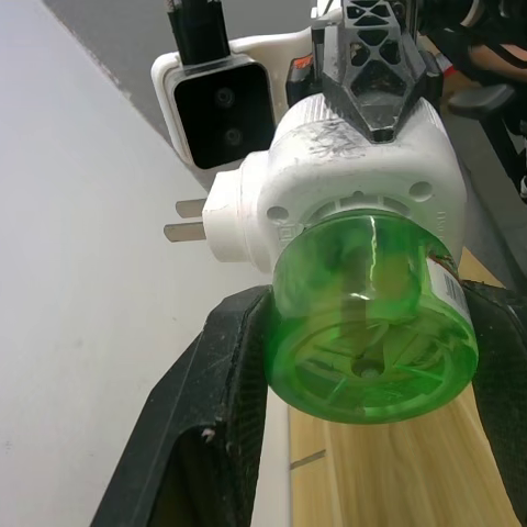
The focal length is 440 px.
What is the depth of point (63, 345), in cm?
30.1
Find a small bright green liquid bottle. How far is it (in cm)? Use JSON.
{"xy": [372, 343], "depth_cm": 7.9}
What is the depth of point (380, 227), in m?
0.091
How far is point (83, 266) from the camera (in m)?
0.368
